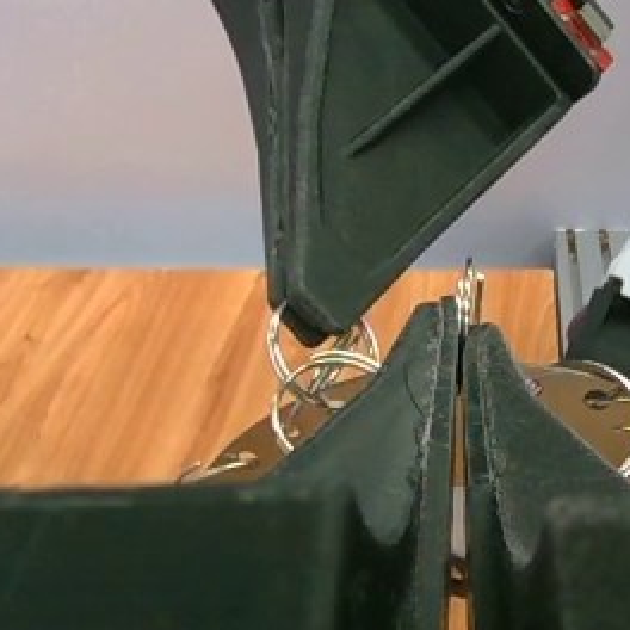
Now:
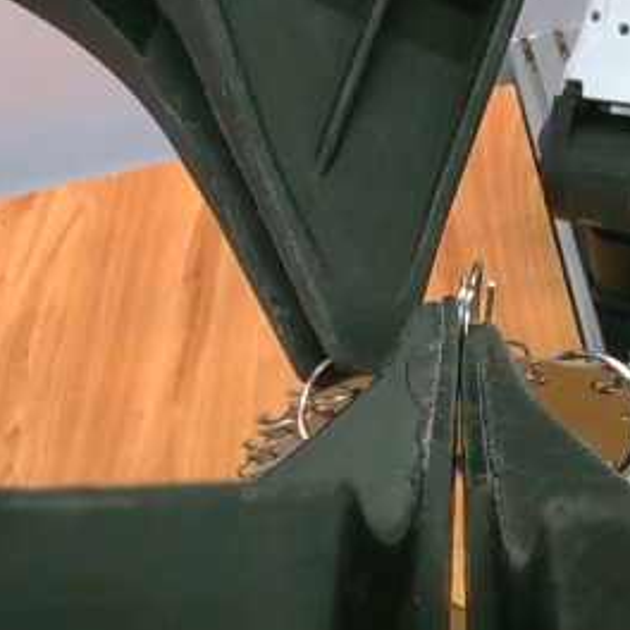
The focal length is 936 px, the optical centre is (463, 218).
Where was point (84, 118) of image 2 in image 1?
[151, 212]
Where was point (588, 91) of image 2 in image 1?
[626, 290]
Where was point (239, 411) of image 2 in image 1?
hidden
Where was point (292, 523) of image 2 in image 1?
on the gripper
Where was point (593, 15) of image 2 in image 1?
out of view
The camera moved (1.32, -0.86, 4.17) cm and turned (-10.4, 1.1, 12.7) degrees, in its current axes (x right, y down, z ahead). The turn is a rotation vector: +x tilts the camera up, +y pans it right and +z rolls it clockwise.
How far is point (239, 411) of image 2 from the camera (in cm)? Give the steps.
In image 1: hidden, so can't triangulate
Depth ~ 57.7 cm
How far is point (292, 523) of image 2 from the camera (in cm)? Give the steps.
In image 1: it moves with the camera, so can't triangulate
Depth ~ 3.5 cm
